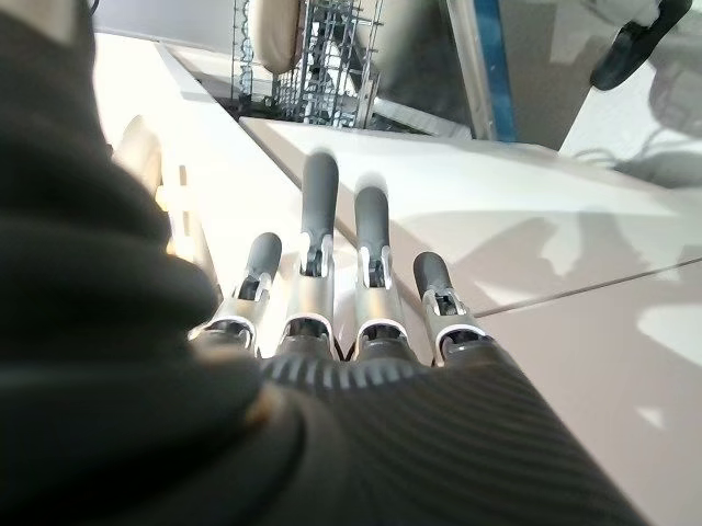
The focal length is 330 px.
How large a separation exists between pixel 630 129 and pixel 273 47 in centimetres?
70.4

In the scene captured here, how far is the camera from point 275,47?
2.128ft

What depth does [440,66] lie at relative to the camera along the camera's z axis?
1.927 feet

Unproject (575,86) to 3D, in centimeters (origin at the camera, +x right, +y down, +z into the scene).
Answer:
(54.4, -38.0, 68.8)

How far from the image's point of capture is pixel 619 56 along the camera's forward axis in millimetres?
601

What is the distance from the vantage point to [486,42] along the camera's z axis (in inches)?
21.20

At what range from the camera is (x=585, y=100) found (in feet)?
2.218

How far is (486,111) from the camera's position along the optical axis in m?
0.604

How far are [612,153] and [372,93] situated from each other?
1.628 feet

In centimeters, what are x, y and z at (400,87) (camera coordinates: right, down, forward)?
(15.0, -33.5, 61.8)

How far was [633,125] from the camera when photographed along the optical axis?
0.598 m

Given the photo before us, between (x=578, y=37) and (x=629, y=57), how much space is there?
0.414 feet

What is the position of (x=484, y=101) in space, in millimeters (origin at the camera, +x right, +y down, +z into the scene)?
(297, -296, 593)

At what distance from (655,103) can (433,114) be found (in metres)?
0.386

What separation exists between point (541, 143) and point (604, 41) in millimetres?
211

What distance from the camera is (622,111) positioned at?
614mm

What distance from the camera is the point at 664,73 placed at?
1.806ft
